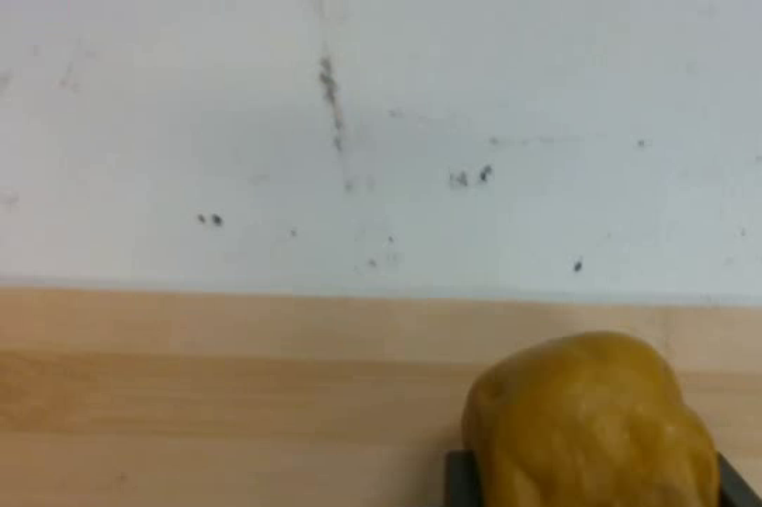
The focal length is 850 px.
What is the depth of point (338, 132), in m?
0.289
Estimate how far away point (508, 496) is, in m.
0.153
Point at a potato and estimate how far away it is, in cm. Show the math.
Pixel: (598, 471)
Opposite edges: (481, 485), (717, 473)
Apparent size = sqrt((717 - 481)^2 + (485 - 473)^2) = 236 px
Actual size ≈ 4.3 cm
Depth = focal length * actual size / apparent size = 850 * 4.3 / 236 = 15.5 cm
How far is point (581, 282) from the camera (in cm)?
26.6
